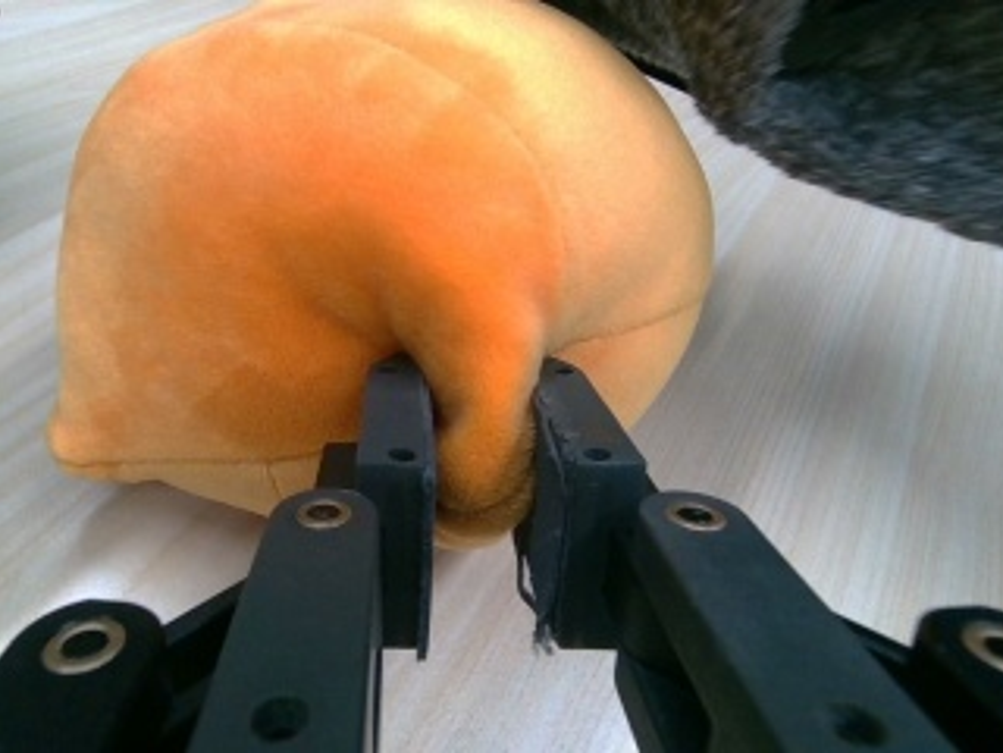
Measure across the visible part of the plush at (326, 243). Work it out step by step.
Physical span ≈ 11.4 cm
Edge pixels: (71, 196), (696, 313)
Span in pixels = √((696 − 71)² + (313 − 196)²) = 636 px
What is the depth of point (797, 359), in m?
0.237
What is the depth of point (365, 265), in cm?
9.2
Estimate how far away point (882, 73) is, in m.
0.142
